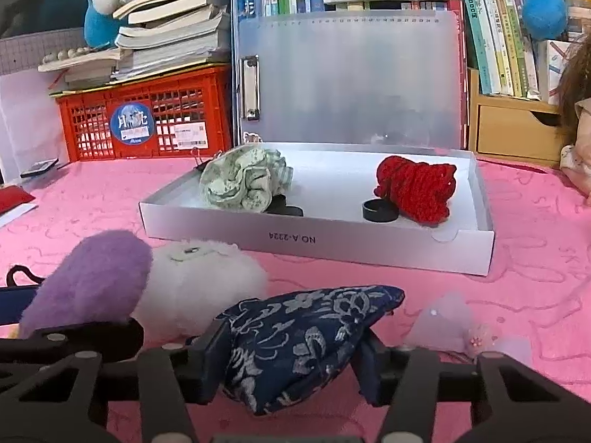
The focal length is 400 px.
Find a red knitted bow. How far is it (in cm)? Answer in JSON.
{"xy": [420, 189], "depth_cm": 32.0}
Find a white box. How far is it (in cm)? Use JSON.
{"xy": [332, 177], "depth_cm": 45.7}
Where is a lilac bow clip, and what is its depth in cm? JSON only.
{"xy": [447, 326], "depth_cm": 19.7}
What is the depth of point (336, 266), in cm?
28.9
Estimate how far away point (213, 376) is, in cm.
10.3
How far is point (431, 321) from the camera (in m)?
0.201
